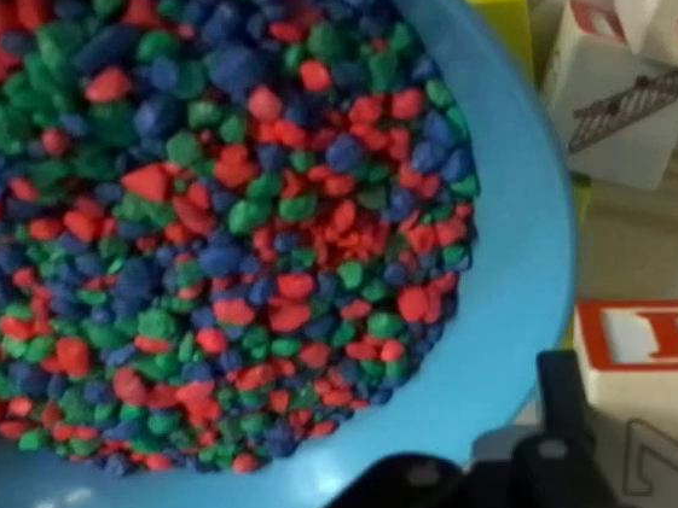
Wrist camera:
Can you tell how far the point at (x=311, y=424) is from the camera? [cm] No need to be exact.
~23 centimeters
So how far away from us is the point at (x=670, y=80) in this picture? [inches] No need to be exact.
~7 inches
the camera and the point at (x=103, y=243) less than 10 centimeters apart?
no
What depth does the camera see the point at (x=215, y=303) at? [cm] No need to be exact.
~19 centimeters
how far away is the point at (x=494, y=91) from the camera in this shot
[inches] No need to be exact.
~6 inches
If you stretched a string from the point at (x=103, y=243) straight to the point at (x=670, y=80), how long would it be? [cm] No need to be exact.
~12 centimeters
